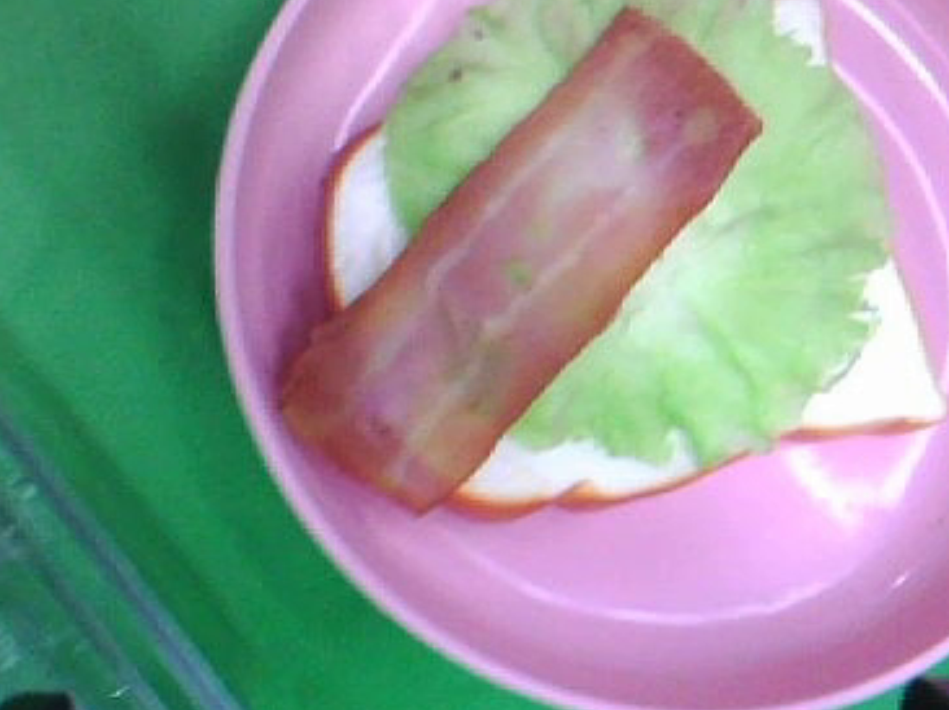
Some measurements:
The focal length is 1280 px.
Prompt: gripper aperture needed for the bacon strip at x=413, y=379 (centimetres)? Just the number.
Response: 4.3

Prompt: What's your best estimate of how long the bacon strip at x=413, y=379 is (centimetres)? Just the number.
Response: 12.1

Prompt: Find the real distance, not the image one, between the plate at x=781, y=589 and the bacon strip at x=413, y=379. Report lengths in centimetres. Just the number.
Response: 10.5

